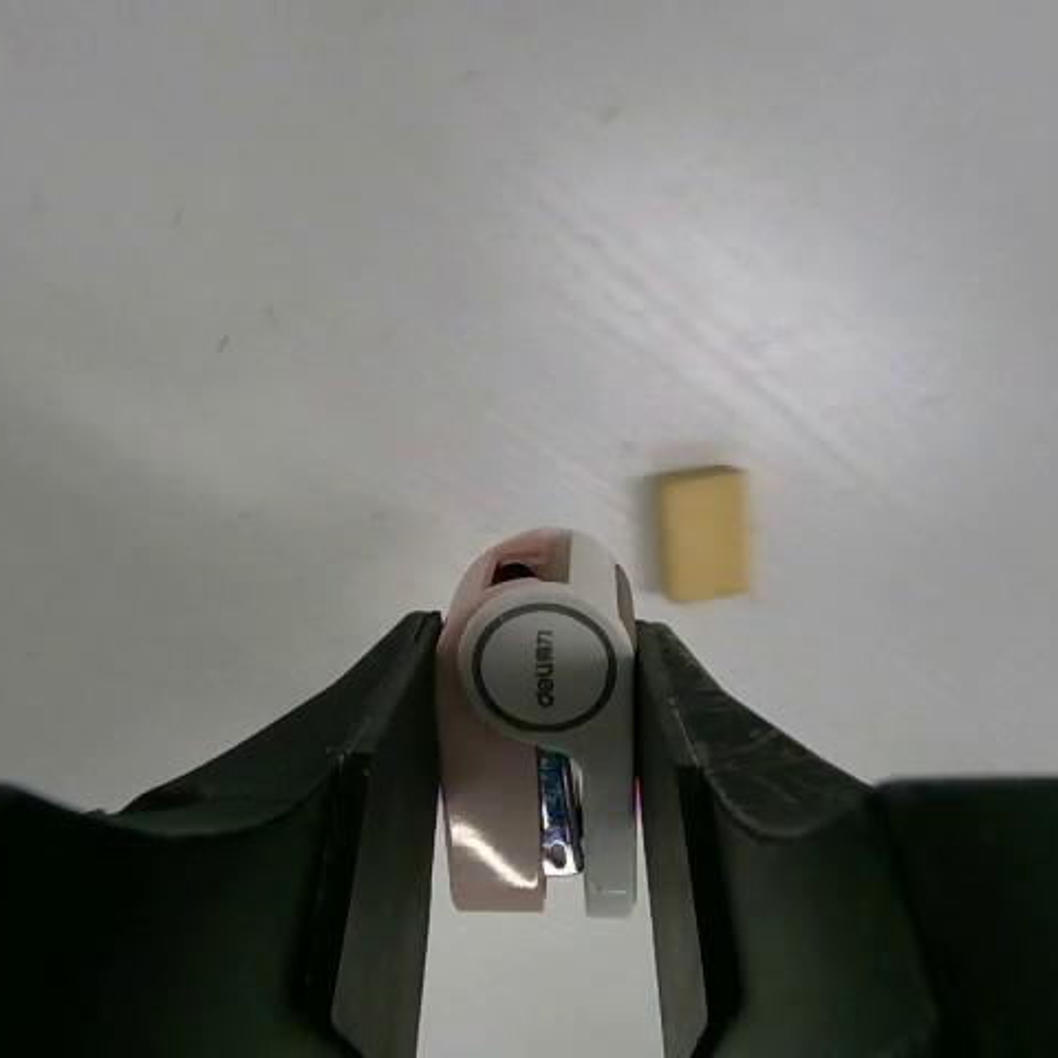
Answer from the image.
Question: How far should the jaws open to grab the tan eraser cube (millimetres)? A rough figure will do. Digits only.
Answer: 23

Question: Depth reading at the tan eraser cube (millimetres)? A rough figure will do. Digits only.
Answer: 215

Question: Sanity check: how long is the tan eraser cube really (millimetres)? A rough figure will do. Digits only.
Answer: 34

